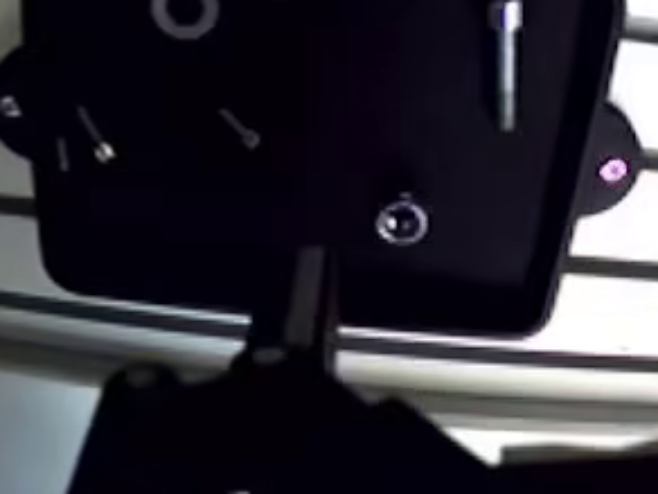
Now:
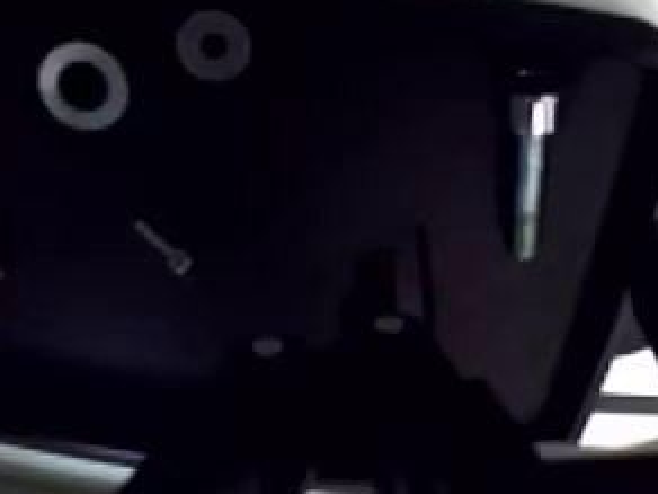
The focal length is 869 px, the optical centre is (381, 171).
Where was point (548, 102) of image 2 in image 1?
[516, 4]
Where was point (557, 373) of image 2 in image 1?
[539, 228]
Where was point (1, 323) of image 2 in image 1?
[108, 200]
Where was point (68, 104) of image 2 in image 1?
[173, 21]
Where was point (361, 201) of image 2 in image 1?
[387, 89]
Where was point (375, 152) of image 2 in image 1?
[396, 51]
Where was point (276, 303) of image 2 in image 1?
[324, 172]
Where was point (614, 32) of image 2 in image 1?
out of view
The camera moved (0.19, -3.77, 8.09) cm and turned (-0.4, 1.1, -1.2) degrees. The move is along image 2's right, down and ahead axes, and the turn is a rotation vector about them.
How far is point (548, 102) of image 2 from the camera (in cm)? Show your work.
Same point in image 1: (516, 4)
Lens distortion: small
Corrected for the turn = (516, 4) rotated by (0.4, -1.1, 1.2) degrees = (503, 1)
Disparity in y = 1 − 102 = -101 px
Pixels from centre = 1 − 171 = -170 px
Depth = (focal length × move down − pixels from centre × move ahead) / disparity = (869 × (-3.77) − (-170) × 8.09) / (-101) = (-3276.13 − (-1375.3)) / (-101) = -1900.83 / (-101) = 18.8 cm
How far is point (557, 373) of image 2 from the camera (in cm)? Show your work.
Same point in image 1: (539, 228)
Lens distortion: too large to triangulate
Depth by eye ≈ 24.2 cm
